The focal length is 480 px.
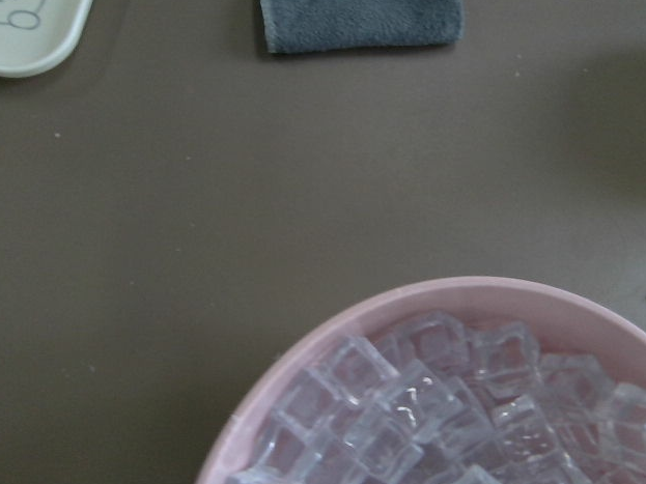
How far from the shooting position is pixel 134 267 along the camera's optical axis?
10.30 inches

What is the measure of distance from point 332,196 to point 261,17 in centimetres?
12.5

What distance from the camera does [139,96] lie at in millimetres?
283

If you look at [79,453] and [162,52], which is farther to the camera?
[162,52]

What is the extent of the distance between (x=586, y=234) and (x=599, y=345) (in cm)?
11.8

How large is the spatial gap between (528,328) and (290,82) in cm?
19.3

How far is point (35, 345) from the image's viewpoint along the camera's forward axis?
24.9 cm

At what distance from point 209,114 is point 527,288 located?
0.202 m

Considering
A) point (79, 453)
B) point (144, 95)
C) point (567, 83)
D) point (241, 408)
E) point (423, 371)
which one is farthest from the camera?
point (567, 83)

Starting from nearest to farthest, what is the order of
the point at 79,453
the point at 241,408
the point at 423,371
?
the point at 241,408
the point at 423,371
the point at 79,453

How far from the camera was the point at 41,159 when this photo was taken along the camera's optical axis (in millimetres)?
270

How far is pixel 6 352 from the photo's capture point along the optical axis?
247 mm

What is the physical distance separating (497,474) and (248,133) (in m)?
0.216

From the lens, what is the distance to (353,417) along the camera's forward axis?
0.195 m

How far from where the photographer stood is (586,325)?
0.599ft

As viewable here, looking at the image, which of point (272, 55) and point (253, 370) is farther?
point (272, 55)

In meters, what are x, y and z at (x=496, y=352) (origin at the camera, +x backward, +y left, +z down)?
(-0.204, -0.074, 0.047)

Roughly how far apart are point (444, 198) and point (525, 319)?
0.103 metres

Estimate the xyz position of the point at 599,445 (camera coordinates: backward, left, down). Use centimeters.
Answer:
(-19.3, -11.1, 8.2)

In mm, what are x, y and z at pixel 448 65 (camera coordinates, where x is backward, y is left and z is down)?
(-304, -79, -112)

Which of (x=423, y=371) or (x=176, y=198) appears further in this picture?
(x=176, y=198)

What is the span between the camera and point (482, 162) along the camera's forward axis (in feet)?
0.956

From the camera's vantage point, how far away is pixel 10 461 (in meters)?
0.237
